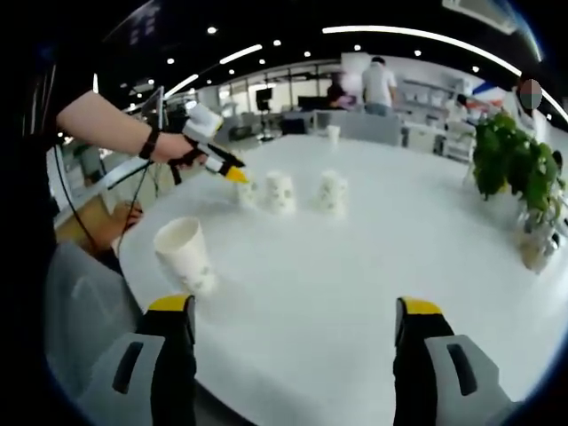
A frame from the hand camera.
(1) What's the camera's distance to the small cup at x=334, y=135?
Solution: Measured from the camera, the small cup at x=334, y=135 is 93.3 cm away.
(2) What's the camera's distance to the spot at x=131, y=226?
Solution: Measured from the camera, the spot at x=131, y=226 is 41.8 cm away.
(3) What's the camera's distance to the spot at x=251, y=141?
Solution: Measured from the camera, the spot at x=251, y=141 is 486.8 cm away.
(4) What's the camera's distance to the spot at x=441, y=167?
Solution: Measured from the camera, the spot at x=441, y=167 is 63.7 cm away.
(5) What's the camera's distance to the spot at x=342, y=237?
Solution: Measured from the camera, the spot at x=342, y=237 is 32.7 cm away.
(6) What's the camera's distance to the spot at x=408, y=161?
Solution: Measured from the camera, the spot at x=408, y=161 is 67.3 cm away.
